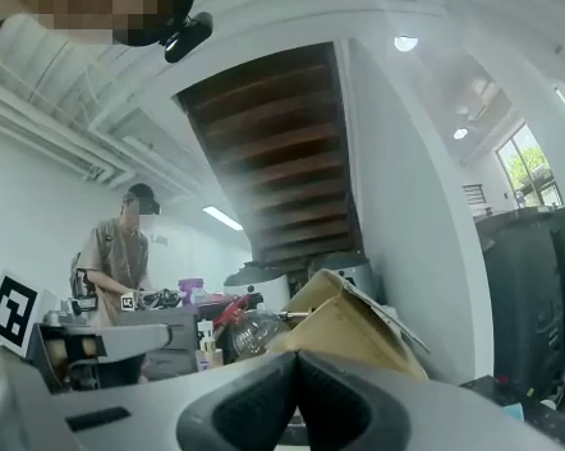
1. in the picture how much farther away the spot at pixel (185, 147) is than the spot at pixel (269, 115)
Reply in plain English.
1.0 feet behind.
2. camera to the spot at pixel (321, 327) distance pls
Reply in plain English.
Roughly 1.2 feet from the viewpoint.
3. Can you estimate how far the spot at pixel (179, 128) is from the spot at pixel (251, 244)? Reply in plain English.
About 5.0 feet apart.
